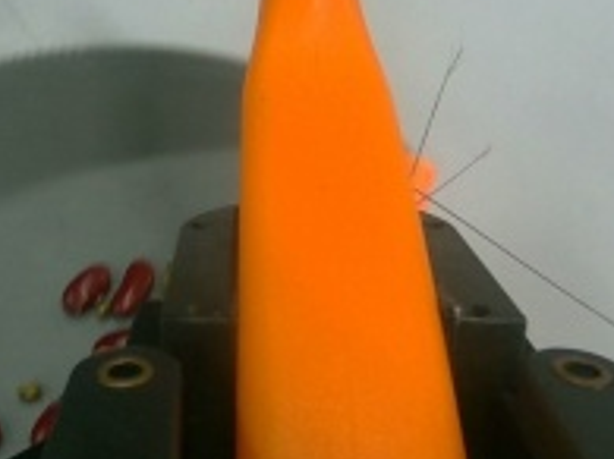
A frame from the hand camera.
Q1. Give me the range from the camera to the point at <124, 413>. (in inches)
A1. Depth: 2.5 in.

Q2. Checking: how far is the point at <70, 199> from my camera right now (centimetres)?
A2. 19.7 cm or so.

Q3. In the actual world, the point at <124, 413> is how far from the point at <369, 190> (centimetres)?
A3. ~4.1 cm

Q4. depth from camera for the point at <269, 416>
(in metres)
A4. That's 0.072 m.

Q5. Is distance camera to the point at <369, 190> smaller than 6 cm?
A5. no

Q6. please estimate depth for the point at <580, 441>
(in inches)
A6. Its depth is about 2.5 in.

